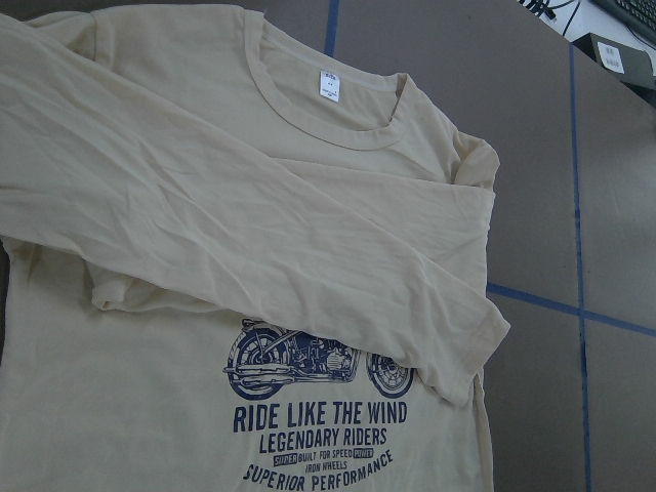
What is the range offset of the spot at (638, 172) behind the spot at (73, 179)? Approx. 47.1 centimetres
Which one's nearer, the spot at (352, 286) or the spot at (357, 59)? The spot at (352, 286)
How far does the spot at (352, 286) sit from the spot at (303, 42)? Approx. 22.0 centimetres
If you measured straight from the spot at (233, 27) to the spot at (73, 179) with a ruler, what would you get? Approx. 18.5 centimetres
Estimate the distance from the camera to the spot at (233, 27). Approx. 38.2 centimetres
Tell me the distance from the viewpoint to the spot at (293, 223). Approx. 37.3 centimetres
